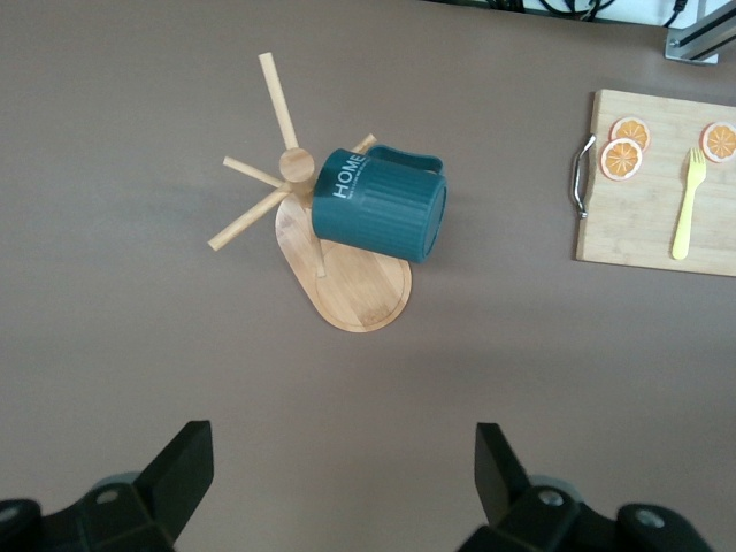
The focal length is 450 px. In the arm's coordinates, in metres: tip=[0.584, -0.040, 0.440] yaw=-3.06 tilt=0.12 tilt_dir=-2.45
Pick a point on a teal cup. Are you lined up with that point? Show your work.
Teal cup: pixel (380, 200)
Where the gripper would land: (332, 321)
Offset right in the image: about 0.036 m
Offset up in the image: about 0.121 m
Image right, in the arm's axes = (cos(yaw), sin(yaw)) = (cos(-3.06), sin(-3.06)) = (-0.997, -0.082)
Image up, in the arm's axes = (-sin(yaw), cos(yaw)) = (0.082, -0.997)
Move = offset right * image right + offset up * image up = 0.036 * (-0.997, -0.082) + 0.121 * (0.082, -0.997) = (-0.026, -0.124) m
Target = tip + move = (0.584, -0.040) + (-0.026, -0.124) = (0.558, -0.164) m
Length of the move = sqrt((-0.026)^2 + (-0.124)^2) = 0.127 m
Lined up (within 0.02 m)? 0.127 >= 0.02, so no
